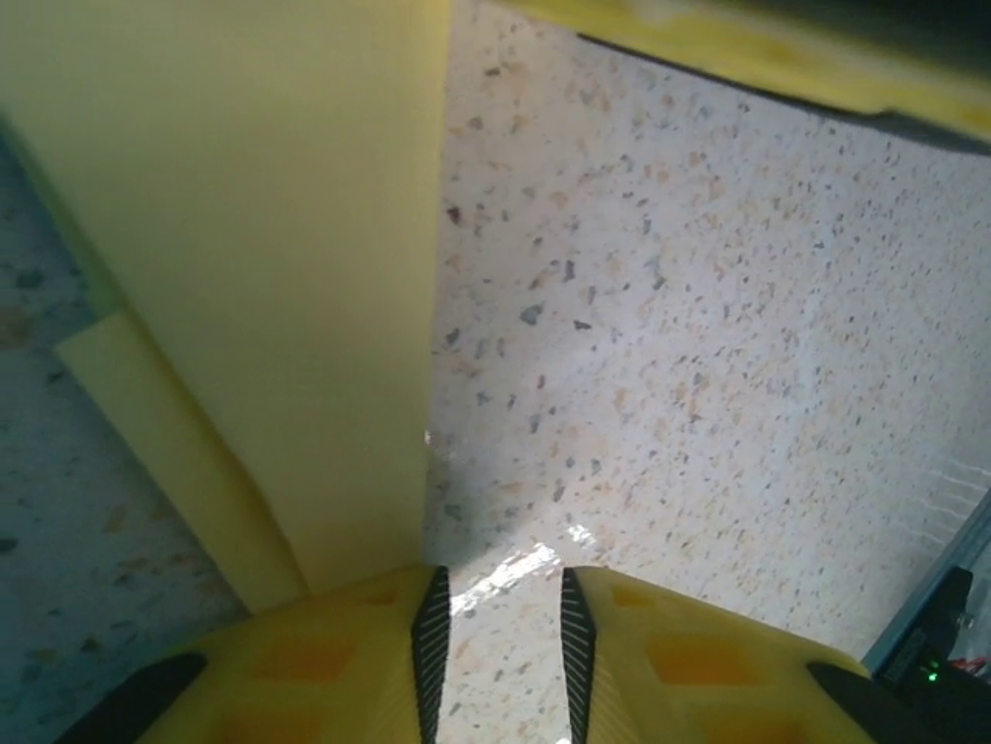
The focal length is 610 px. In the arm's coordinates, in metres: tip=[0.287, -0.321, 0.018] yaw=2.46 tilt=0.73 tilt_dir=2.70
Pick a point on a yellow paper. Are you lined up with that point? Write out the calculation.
Yellow paper: at (239, 151)
Where the gripper would land if it went straight down: (470, 567)
Error right in the picture ≈ -0.029 m
Error up in the picture ≈ 0.064 m
Picture right, in the arm's axes = (cos(yaw), sin(yaw)) = (cos(2.46), sin(2.46)) = (-0.777, 0.630)
Picture up, in the arm's axes = (-sin(yaw), cos(yaw)) = (-0.630, -0.777)
Move = error right × picture right + error up × picture up = -0.029 × (-0.777, 0.630) + 0.064 × (-0.630, -0.777) = (-0.018, -0.068) m
Goal = tip + move = (0.287, -0.321) + (-0.018, -0.068) = (0.269, -0.389) m
Length of the move = √((-0.018)² + (-0.068)²) = 0.070 m
Lined up (within 0.02 m)? 0.070 ≥ 0.02, so no
